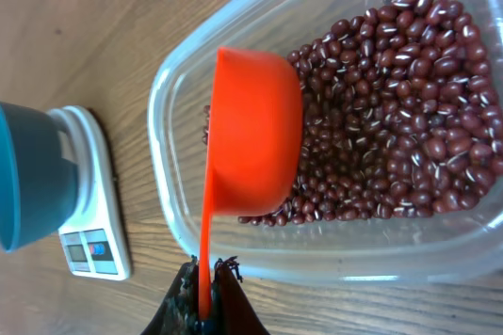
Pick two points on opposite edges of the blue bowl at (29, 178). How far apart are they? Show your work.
True size: about 13.9 cm
Opposite edges: (23, 107), (35, 240)
Size in pixels = sqrt((35 - 23)^2 + (240 - 107)^2) = 134 px
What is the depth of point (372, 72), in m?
0.134
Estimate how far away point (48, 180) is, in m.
0.299
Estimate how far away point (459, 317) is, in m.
0.143
